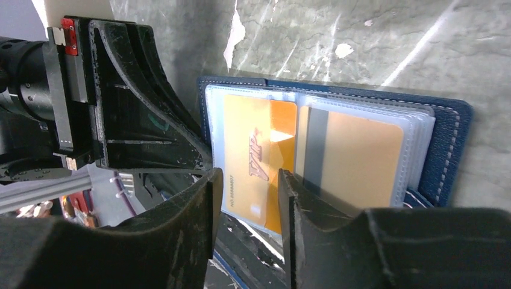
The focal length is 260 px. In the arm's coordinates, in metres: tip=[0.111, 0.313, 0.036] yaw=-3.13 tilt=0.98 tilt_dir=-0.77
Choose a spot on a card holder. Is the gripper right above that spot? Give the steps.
Card holder: pixel (453, 109)
Spot straight below the gripper: (271, 168)
Gap right in the image ≈ 0.086 m
Gap up in the image ≈ 0.043 m
Image right, in the arm's axes = (cos(yaw), sin(yaw)) = (cos(-3.13), sin(-3.13)) = (-1.000, -0.012)
Image up, in the arm's axes = (-sin(yaw), cos(yaw)) = (0.012, -1.000)
Move = gap right * image right + gap up * image up = 0.086 * (-1.000, -0.012) + 0.043 * (0.012, -1.000) = (-0.085, -0.044) m
New position = tip + move = (0.111, 0.313) + (-0.085, -0.044) = (0.026, 0.269) m
Distance to move = sqrt((-0.085)^2 + (-0.044)^2) = 0.096 m
Lined up (within 0.02 m)? 0.096 >= 0.02, so no
